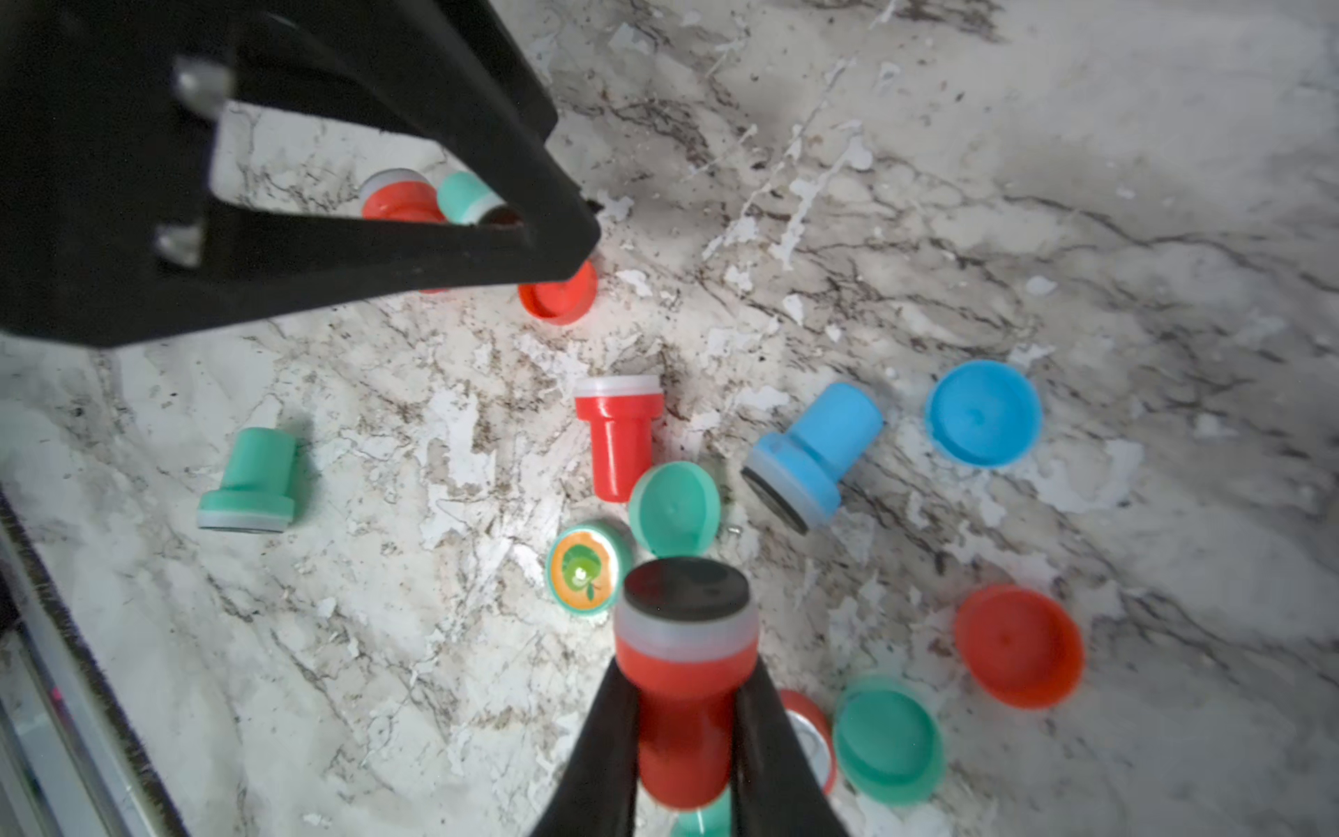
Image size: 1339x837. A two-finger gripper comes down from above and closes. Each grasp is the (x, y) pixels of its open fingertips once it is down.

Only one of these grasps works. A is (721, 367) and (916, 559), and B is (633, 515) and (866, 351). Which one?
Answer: A

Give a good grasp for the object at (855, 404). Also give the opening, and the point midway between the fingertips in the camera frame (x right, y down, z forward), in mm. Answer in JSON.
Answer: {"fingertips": [[752, 392], [885, 517]], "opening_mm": 48, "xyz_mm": [40, 10, 132]}

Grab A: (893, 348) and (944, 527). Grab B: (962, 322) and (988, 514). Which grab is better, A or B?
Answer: B

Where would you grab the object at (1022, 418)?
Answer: [[939, 330], [1012, 508]]

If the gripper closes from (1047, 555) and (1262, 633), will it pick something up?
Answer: No

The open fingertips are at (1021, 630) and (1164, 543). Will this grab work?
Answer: No

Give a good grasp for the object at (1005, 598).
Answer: [[955, 554], [1078, 725]]

